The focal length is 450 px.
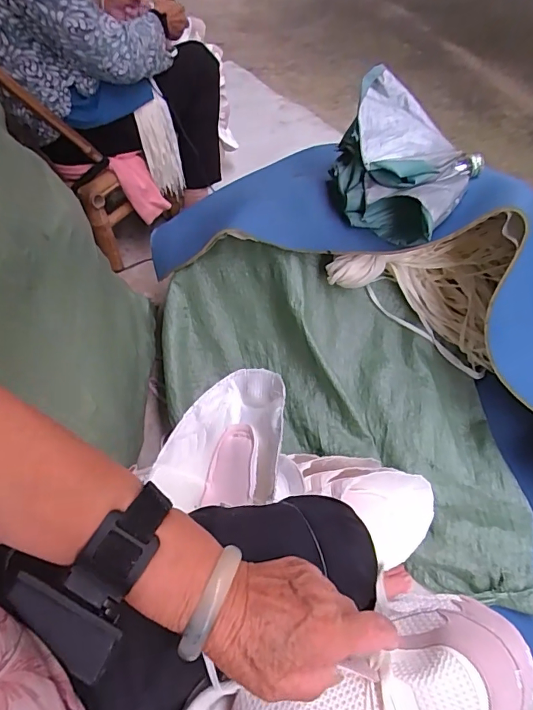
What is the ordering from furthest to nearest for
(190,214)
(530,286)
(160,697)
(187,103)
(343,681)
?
1. (187,103)
2. (190,214)
3. (530,286)
4. (160,697)
5. (343,681)

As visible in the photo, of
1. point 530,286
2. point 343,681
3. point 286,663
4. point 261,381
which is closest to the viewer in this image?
point 286,663

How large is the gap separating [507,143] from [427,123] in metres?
1.080

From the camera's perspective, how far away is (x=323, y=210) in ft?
2.663

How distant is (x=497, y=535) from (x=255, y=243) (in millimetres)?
626

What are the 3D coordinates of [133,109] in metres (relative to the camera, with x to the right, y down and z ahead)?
(-0.291, -0.538, 0.975)

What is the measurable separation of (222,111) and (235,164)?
0.295 m

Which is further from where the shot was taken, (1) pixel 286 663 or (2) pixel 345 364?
(2) pixel 345 364

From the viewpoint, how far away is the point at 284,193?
2.836 ft

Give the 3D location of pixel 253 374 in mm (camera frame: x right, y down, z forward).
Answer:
(-16, 24, 548)

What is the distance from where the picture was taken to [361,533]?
14.24 inches

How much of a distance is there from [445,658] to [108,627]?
21.5 centimetres

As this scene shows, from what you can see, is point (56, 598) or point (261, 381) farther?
point (261, 381)

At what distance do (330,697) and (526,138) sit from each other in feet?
6.086

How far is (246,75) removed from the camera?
79.41 inches

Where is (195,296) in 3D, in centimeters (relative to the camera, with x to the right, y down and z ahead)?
(-14.3, -11.8, 89.6)

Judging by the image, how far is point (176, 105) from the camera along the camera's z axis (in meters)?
1.186

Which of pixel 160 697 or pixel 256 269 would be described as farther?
pixel 256 269

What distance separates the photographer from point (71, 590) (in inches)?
9.96

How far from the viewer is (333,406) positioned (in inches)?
32.37

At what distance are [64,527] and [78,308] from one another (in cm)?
41.8

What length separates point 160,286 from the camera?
1.118 m

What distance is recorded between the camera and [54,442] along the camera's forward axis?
26.1 centimetres
